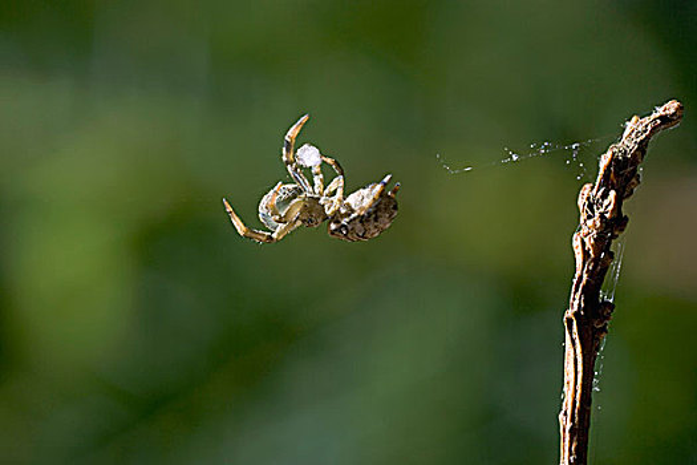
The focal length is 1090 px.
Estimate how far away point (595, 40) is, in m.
0.102
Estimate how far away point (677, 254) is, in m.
0.101
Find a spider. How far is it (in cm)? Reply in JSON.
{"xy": [319, 199], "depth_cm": 7.7}
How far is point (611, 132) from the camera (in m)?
0.101
